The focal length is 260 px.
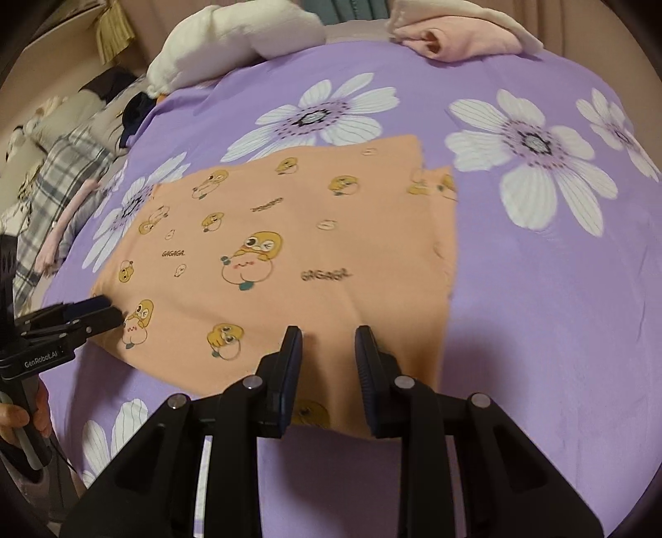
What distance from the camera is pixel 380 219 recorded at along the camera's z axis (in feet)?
0.54

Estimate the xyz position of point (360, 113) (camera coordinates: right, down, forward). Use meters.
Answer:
(0.039, -0.207, 0.286)

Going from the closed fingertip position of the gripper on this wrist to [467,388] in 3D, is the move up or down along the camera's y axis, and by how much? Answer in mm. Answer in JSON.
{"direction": "down", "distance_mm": 23}

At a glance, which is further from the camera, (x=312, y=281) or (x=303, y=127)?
(x=303, y=127)

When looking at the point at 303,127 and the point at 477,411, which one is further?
the point at 303,127

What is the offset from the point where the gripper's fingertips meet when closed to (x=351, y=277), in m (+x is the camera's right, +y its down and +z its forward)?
(0.010, -0.033, 0.015)

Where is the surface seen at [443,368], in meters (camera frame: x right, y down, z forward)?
(0.058, 0.050, 0.115)

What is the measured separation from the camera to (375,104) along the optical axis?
290mm

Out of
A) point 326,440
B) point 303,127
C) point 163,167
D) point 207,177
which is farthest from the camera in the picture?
point 163,167

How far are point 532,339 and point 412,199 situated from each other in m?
0.12

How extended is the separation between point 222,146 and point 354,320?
13.88 inches

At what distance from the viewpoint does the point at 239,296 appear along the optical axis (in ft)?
0.52

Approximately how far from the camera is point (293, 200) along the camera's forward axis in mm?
199

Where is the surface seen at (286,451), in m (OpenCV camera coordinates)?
(-0.024, 0.095, 0.108)

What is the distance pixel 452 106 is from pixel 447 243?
230 millimetres

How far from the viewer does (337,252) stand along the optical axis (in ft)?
0.52

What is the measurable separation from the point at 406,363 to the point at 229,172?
26.2 centimetres

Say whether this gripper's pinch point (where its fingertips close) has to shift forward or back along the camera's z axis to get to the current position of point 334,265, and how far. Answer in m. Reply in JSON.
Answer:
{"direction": "forward", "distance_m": 0.023}

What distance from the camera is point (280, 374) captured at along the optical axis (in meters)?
0.08

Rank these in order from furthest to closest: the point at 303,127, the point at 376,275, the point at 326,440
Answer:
the point at 303,127 → the point at 376,275 → the point at 326,440

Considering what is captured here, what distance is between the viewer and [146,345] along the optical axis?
0.15 meters

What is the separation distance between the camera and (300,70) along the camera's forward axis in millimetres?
374

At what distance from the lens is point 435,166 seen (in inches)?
7.79

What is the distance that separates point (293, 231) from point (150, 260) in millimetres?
160

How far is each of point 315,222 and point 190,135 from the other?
0.44m

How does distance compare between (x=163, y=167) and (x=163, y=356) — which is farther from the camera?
(x=163, y=167)

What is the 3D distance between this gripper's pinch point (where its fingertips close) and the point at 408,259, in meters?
0.06
